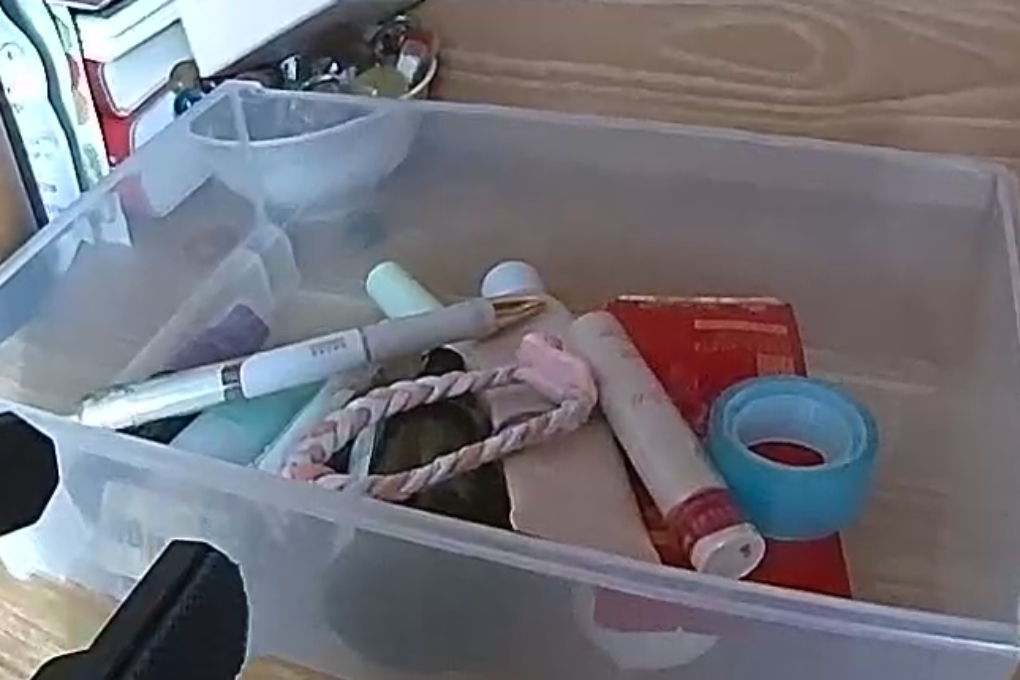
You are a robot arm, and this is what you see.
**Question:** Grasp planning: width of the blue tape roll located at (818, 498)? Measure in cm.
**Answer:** 3.7

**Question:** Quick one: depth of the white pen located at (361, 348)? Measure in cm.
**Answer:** 26.1

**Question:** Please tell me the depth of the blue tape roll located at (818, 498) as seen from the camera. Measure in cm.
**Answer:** 20.7

